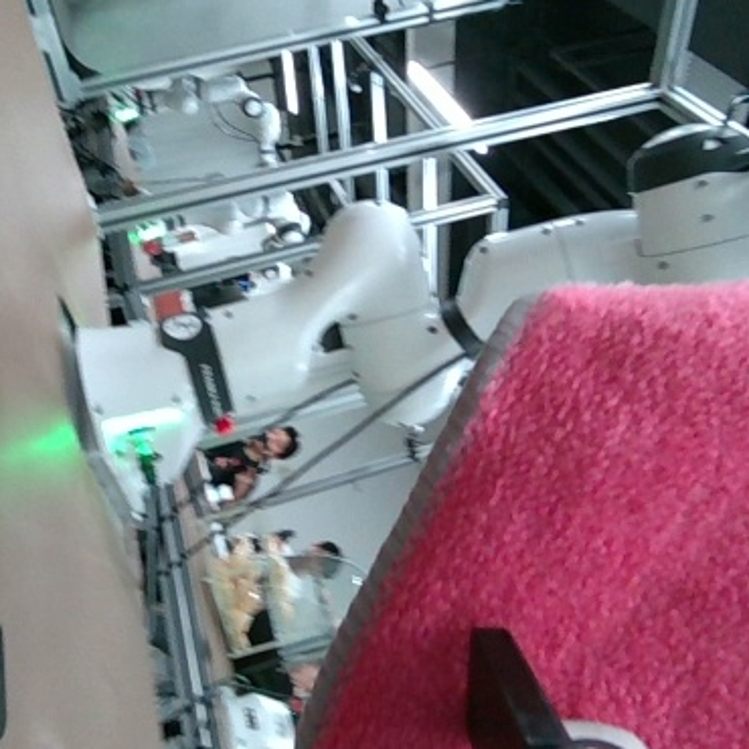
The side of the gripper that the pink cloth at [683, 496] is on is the right.
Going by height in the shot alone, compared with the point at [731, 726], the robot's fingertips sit higher.
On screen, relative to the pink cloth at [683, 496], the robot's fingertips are lower.
